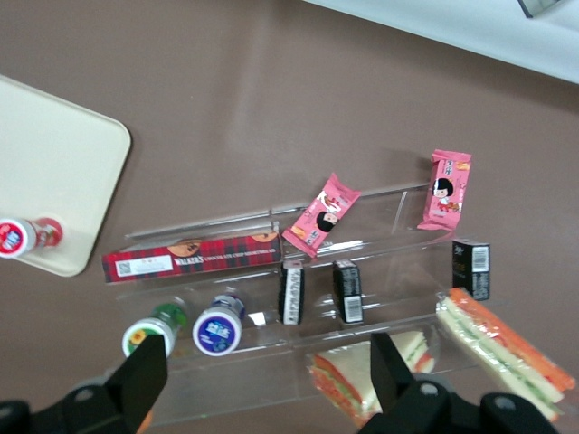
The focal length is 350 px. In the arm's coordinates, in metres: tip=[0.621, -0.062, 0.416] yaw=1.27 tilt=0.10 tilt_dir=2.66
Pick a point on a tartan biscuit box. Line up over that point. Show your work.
Tartan biscuit box: pixel (182, 257)
Where the gripper would land: (284, 249)
Gap right in the picture ≈ -0.135 m
Gap up in the picture ≈ -0.006 m
Picture right, in the arm's axes = (cos(yaw), sin(yaw)) = (cos(1.27), sin(1.27)) = (0.296, 0.955)
Picture up, in the arm's axes = (-sin(yaw), cos(yaw)) = (-0.955, 0.296)
Move = gap right * picture right + gap up * picture up = -0.135 * (0.296, 0.955) + (-0.006) * (-0.955, 0.296) = (-0.034, -0.131) m
Goal = tip + move = (0.621, -0.062) + (-0.034, -0.131) = (0.587, -0.193) m
Distance to move = sqrt((-0.034)^2 + (-0.131)^2) = 0.135 m
Already lined up (within 0.02 m)? 0.135 >= 0.02, so no
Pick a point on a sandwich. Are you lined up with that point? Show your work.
Sandwich: pixel (511, 361)
Where the gripper would land: (284, 249)
Gap right in the picture ≈ 0.243 m
Gap up in the picture ≈ -0.113 m
Picture right, in the arm's axes = (cos(yaw), sin(yaw)) = (cos(1.27), sin(1.27)) = (0.296, 0.955)
Picture up, in the arm's axes = (-sin(yaw), cos(yaw)) = (-0.955, 0.296)
Move = gap right * picture right + gap up * picture up = 0.243 * (0.296, 0.955) + (-0.113) * (-0.955, 0.296) = (0.180, 0.199) m
Goal = tip + move = (0.621, -0.062) + (0.180, 0.199) = (0.801, 0.137) m
Distance to move = sqrt(0.180^2 + 0.199^2) = 0.268 m
Lined up (within 0.02 m)? 0.268 >= 0.02, so no
